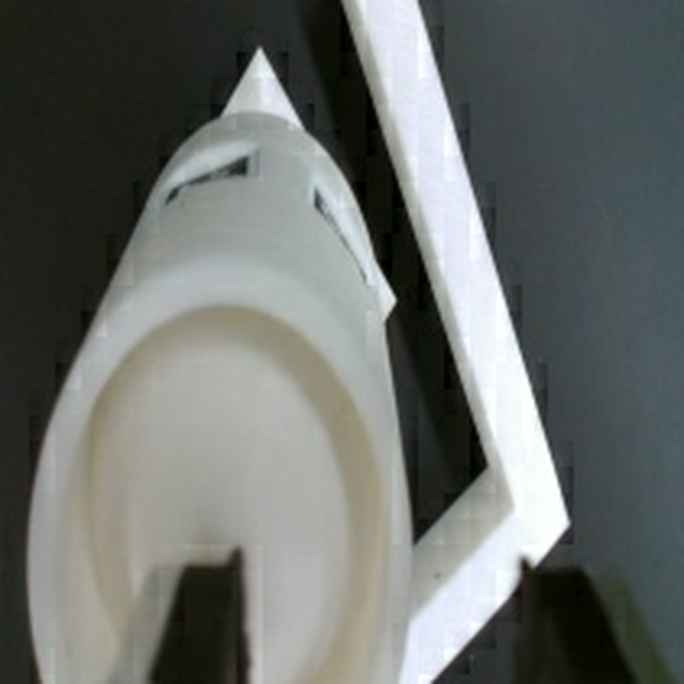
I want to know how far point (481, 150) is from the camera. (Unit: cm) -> 23.4
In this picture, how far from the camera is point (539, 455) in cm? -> 22.5
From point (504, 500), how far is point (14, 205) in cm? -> 22.2
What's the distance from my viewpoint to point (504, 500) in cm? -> 23.2
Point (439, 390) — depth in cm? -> 24.5
